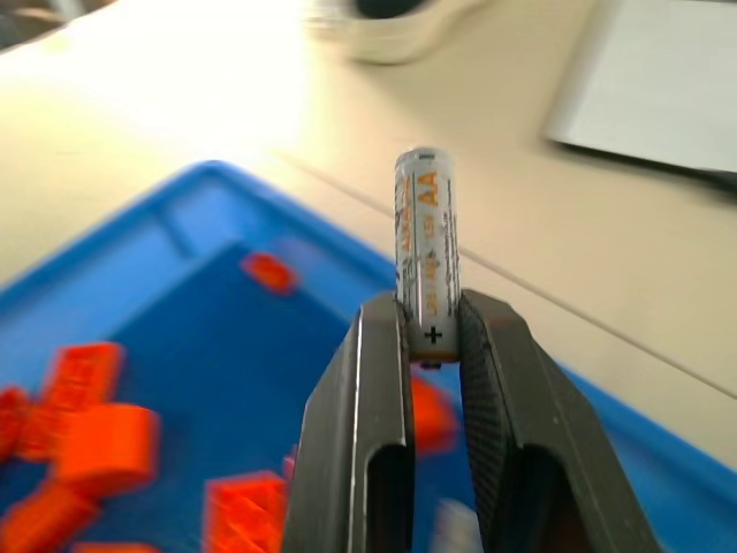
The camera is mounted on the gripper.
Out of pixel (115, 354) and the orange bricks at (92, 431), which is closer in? orange bricks at (92, 431)
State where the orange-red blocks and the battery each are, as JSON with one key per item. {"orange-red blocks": "in the blue tray", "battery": "between the gripper's fingers"}
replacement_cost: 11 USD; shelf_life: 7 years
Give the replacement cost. 11 USD
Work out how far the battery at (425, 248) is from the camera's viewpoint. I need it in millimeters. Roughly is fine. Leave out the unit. 100
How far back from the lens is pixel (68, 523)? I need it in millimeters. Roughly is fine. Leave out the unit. 185
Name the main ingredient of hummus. Chickpeas
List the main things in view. Gripper, battery, blue tray, orange-red blocks, table
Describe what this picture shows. A dark two-fingered gripper holds an AA battery above a blue tray with orange-red blocks in it, on a pale tabletop.
